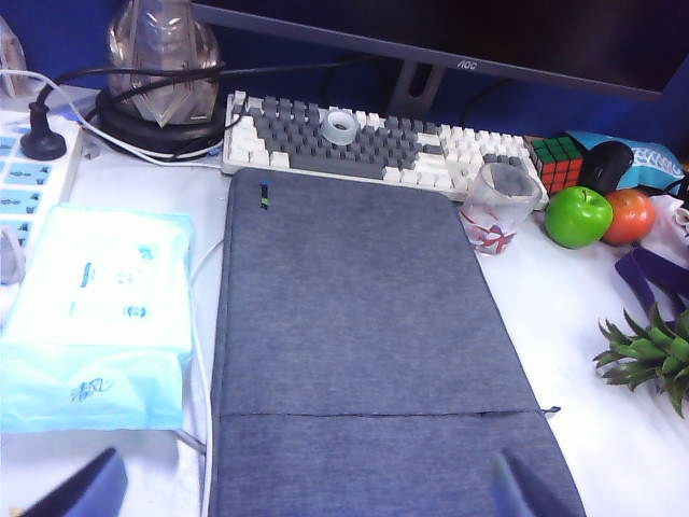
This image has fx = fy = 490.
Q: For the next grasp on the pale teal plastic packet seen at (97, 338), shift left or shift right?
A: left
